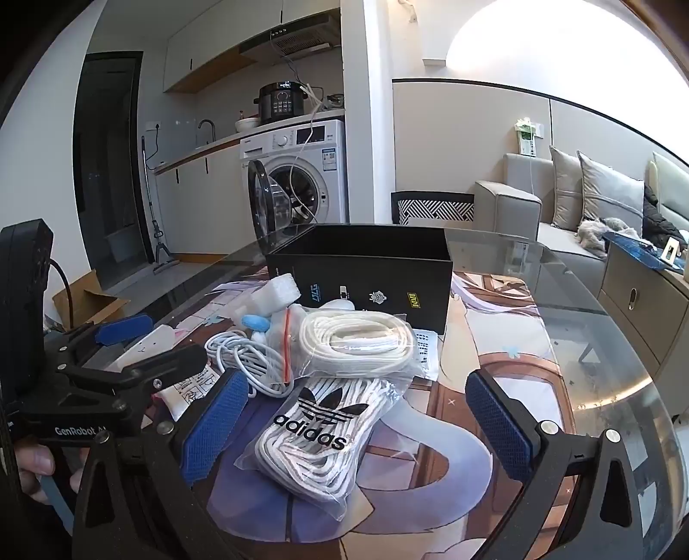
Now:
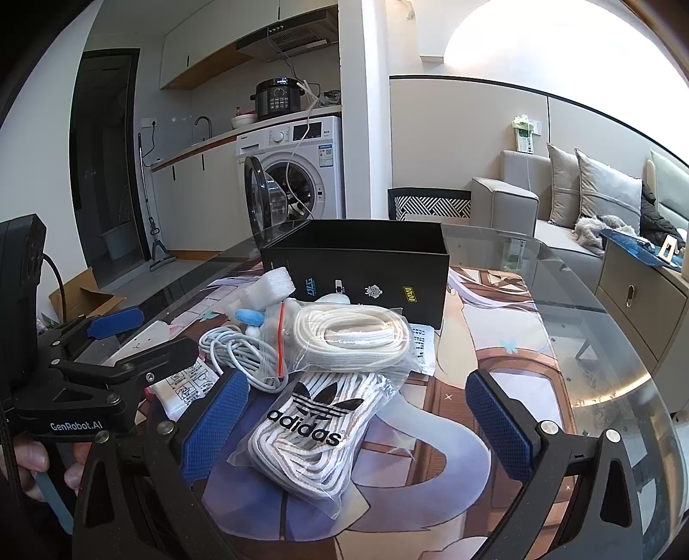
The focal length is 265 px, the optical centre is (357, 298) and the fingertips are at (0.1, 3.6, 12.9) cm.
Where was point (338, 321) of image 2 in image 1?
[343, 327]
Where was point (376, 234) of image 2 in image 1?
[379, 240]
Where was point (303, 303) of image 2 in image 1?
[309, 309]
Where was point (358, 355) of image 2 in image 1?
[363, 361]
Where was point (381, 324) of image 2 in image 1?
[386, 330]
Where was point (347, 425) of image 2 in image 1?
[352, 429]
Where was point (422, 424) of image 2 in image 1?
[425, 429]
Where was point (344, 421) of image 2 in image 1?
[349, 426]
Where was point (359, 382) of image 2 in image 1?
[364, 387]
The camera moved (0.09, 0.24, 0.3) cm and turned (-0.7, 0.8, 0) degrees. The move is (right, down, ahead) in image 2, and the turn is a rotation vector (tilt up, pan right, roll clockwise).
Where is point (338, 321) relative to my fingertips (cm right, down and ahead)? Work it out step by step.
In image 1: (343, 327)
Lens distortion: small
Without the rotation = (343, 327) rotated by (0.7, -0.8, 0) degrees = (339, 324)
Disparity in y = 324 - 321 = 3 px, too small to triangulate
Depth by eye ≈ 18.3 cm
Right of the camera = (x - centre x) × depth / focal length = (338 - 357) × 18.3 / 265 = -1.3 cm
Down from the camera = (y - centre y) × depth / focal length = (321 - 298) × 18.3 / 265 = 1.6 cm
From the fingertips = (right, down, depth) - fingertips = (-1.3, 1.6, 18.3) - (0.1, 3.6, 12.9) = (-1.4, -2.0, 5.4) cm
Is that point where the fingertips would close? no
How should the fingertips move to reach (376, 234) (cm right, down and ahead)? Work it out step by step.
In image 1: (379, 240)
Lens distortion: small
Without the rotation = (379, 240) rotated by (0.7, -0.8, 0) degrees = (375, 237)
Disparity in y = 237 - 234 = 3 px, too small to triangulate
Depth by eye ≈ 32.8 cm
Right of the camera = (x - centre x) × depth / focal length = (376 - 357) × 32.8 / 265 = 2.4 cm
Down from the camera = (y - centre y) × depth / focal length = (234 - 298) × 32.8 / 265 = -7.9 cm
From the fingertips = (right, down, depth) - fingertips = (2.4, -7.9, 32.8) - (0.1, 3.6, 12.9) = (2.3, -11.5, 19.9) cm
Is that point where the fingertips would close? no
